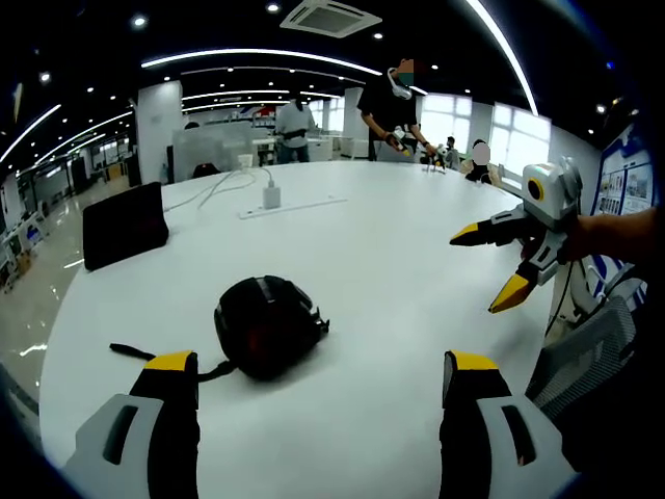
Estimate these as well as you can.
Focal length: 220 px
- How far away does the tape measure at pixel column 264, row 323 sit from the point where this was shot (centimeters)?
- It's 15.5 cm away.
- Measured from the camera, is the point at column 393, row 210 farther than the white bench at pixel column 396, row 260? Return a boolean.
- True
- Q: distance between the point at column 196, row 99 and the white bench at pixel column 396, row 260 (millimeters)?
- Approximately 7013 mm.
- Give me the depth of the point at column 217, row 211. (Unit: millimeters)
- 525 mm or so.
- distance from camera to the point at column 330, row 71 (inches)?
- Looks like 157.2 in.
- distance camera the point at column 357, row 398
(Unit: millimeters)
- Its depth is about 174 mm.
